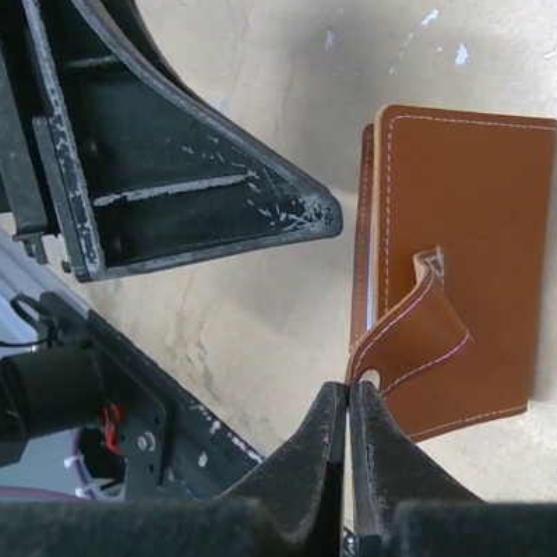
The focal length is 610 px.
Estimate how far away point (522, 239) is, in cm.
20.7
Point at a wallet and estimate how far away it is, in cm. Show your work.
Position in the image: (455, 166)
Opposite edges: (433, 436), (461, 112)
Size in the image = sqrt((461 - 433)^2 + (436 - 112)^2) = 325 px
Physical size ≈ 10.4 cm
Distance = focal length * physical size / size in the image = 610 * 10.4 / 325 = 19.5 cm
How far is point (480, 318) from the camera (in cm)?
20.4
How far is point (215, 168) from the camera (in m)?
0.19
